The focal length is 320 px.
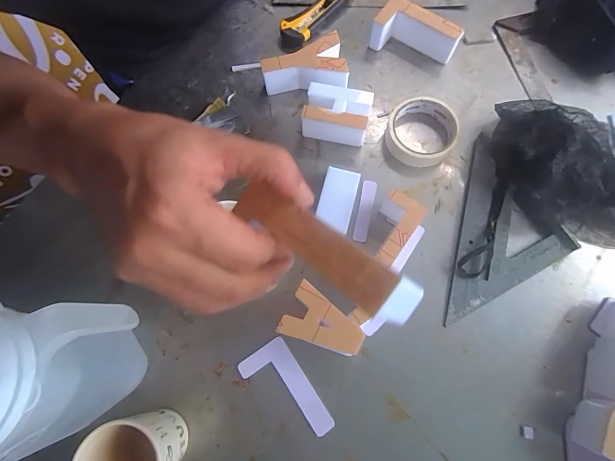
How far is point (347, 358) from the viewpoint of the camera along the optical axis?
0.36 metres

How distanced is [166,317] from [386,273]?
325 mm

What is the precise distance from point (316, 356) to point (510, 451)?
0.718 feet

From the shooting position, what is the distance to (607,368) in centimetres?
34.2

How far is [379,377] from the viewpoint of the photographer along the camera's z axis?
35.5cm

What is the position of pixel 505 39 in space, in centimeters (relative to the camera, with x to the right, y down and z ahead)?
(28.7, -27.7, 48.1)

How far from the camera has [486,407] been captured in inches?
13.51

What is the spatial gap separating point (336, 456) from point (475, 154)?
0.40 metres

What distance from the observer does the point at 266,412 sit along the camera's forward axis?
0.34m

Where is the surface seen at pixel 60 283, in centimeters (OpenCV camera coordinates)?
(-32.2, 7.0, 41.6)

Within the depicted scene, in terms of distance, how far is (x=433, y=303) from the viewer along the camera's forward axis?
0.38 m

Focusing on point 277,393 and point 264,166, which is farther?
point 277,393

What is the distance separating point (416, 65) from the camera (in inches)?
19.00

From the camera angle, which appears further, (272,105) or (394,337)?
(272,105)

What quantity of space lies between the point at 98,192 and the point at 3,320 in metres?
0.14

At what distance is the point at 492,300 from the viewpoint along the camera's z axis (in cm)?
37.5

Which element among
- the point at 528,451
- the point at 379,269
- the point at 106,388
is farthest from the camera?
the point at 528,451

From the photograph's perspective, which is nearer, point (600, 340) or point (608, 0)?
point (600, 340)

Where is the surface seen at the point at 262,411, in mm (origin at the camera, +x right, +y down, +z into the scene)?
(-49, 196, 345)

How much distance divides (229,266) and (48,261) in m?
0.41

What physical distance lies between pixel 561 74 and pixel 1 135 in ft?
2.10

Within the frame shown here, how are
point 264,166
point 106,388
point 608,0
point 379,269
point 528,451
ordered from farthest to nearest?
point 608,0
point 528,451
point 106,388
point 264,166
point 379,269

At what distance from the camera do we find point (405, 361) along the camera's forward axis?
0.36 meters
